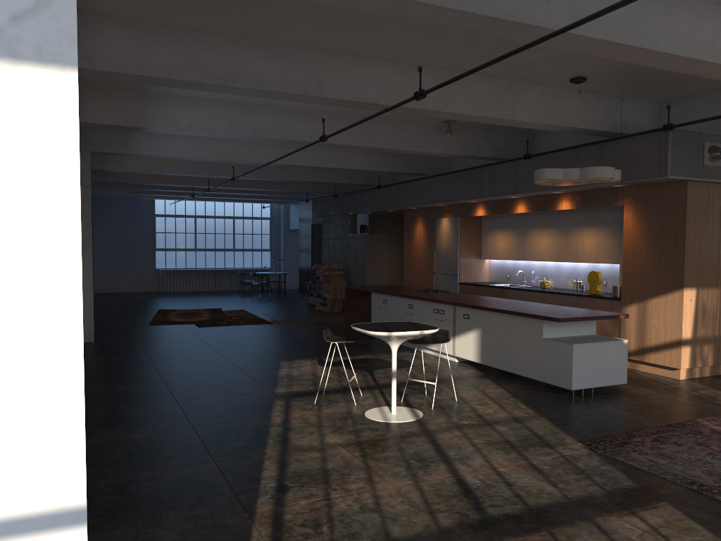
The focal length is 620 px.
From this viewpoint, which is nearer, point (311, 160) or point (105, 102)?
point (105, 102)

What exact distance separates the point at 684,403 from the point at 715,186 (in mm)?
3218

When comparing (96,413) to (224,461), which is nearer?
(224,461)

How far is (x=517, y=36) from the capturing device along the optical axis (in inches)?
196

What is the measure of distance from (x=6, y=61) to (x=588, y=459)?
17.4 feet

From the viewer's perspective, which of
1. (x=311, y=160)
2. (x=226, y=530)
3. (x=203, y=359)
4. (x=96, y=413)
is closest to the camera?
(x=226, y=530)

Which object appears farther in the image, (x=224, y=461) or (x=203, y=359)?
(x=203, y=359)

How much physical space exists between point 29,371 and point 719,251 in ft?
30.8

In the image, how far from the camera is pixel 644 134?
27.4 feet

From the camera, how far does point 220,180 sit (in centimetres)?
1784

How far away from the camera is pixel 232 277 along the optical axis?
25267mm

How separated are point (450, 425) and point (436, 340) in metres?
1.27

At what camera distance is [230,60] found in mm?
6551

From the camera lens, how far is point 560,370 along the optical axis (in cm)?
755

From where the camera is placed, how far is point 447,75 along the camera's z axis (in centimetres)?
772

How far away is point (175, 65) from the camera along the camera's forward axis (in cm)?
631

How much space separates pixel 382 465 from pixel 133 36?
4.74 m

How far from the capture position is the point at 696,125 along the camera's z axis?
8.82 m

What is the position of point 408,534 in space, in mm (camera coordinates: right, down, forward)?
(132, 1557, 3881)

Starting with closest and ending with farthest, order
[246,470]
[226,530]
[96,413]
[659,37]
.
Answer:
1. [226,530]
2. [246,470]
3. [659,37]
4. [96,413]

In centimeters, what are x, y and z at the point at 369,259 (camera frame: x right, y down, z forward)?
(-47, -65, 1645)

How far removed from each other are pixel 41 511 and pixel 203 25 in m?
6.22

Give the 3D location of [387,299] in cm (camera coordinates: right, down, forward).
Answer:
(1, 29, 1175)
